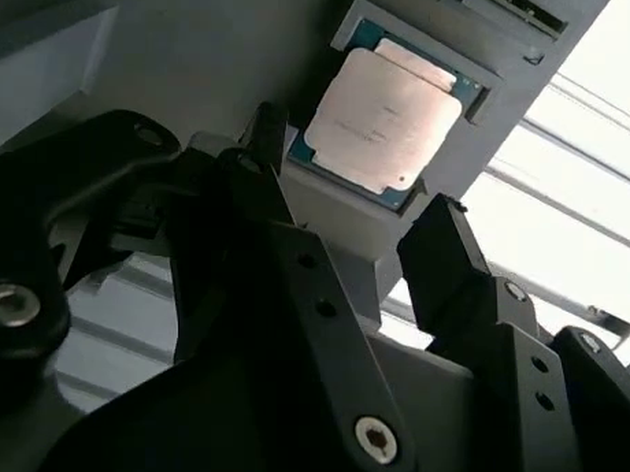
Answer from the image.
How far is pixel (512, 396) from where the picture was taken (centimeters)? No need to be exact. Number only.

8

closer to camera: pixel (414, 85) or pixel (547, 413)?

pixel (547, 413)

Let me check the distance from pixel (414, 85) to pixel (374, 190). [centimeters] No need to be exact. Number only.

4

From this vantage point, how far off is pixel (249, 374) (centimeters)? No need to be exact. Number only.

8

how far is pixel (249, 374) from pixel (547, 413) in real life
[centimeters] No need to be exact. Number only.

4

